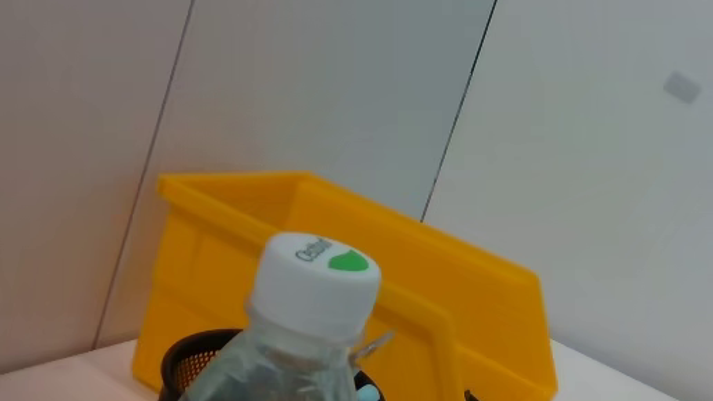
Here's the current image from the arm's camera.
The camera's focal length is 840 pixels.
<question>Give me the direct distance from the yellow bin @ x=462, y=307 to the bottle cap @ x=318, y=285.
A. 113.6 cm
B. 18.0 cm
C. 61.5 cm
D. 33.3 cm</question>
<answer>D. 33.3 cm</answer>
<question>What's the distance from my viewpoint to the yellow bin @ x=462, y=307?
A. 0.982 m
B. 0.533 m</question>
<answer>B. 0.533 m</answer>
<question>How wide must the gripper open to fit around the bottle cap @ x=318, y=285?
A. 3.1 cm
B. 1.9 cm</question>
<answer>A. 3.1 cm</answer>
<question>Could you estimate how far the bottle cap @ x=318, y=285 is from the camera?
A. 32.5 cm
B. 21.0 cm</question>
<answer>B. 21.0 cm</answer>
